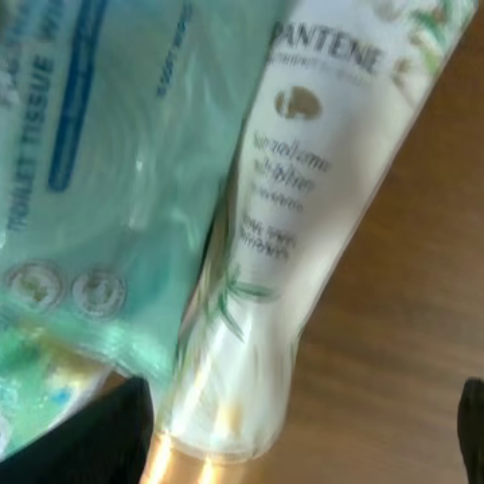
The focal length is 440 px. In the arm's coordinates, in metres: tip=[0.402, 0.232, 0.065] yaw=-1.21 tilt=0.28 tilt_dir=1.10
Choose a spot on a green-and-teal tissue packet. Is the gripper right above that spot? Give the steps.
Green-and-teal tissue packet: pixel (81, 183)
Going straight down, the gripper lands at: (339, 293)
Gap right in the image ≈ -0.059 m
Gap up in the image ≈ 0.045 m
Image right, in the arm's axes = (cos(yaw), sin(yaw)) = (cos(-1.21), sin(-1.21)) = (0.353, -0.936)
Image up, in the arm's axes = (-sin(yaw), cos(yaw)) = (0.936, 0.353)
Move = gap right × image right + gap up × image up = -0.059 × (0.353, -0.936) + 0.045 × (0.936, 0.353) = (0.021, 0.071) m
Goal = tip + move = (0.402, 0.232) + (0.021, 0.071) = (0.423, 0.303) m
Distance to move = √(0.021² + 0.071²) = 0.074 m
Lined up (within 0.02 m)? 0.074 ≥ 0.02, so no
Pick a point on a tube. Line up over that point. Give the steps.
Tube: pixel (362, 51)
Going straight down, the gripper lands at: (339, 293)
Gap right in the image ≈ 0.009 m
Gap up in the image ≈ 0.076 m
Image right, in the arm's axes = (cos(yaw), sin(yaw)) = (cos(-1.21), sin(-1.21)) = (0.353, -0.936)
Image up, in the arm's axes = (-sin(yaw), cos(yaw)) = (0.936, 0.353)
Move = gap right × image right + gap up × image up = 0.009 × (0.353, -0.936) + 0.076 × (0.936, 0.353) = (0.074, 0.018) m
Goal = tip + move = (0.402, 0.232) + (0.074, 0.018) = (0.476, 0.250) m
Distance to move = √(0.074² + 0.018²) = 0.076 m
Lined up before the move (within 0.02 m)? 0.076 ≥ 0.02, so no
